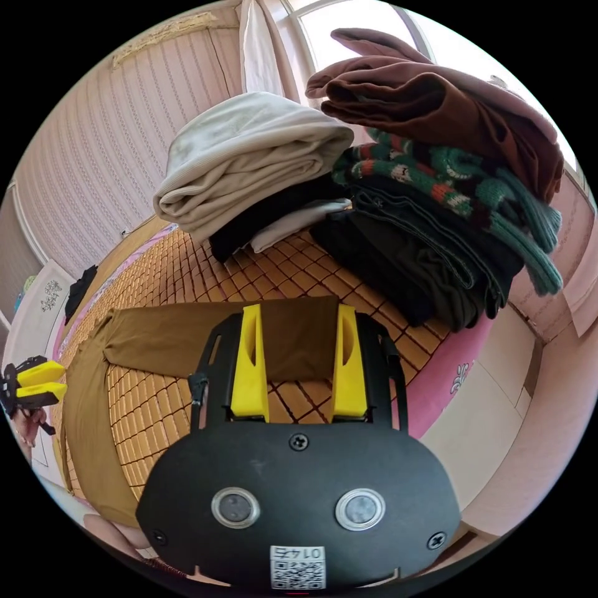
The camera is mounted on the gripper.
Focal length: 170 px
Question: Is the camera closer to the point at column 326, row 174 than to the point at column 243, row 180?
Answer: no

Question: For the log: distance between the point at column 284, row 338 and the point at column 326, row 174? Give it in cm. Tell me briefly.
Answer: ~30.6 cm

Question: Could you check which is nearer to the camera, the point at column 159, row 366 or the point at column 252, row 219? Tell me briefly.
Answer: The point at column 159, row 366 sits closer.

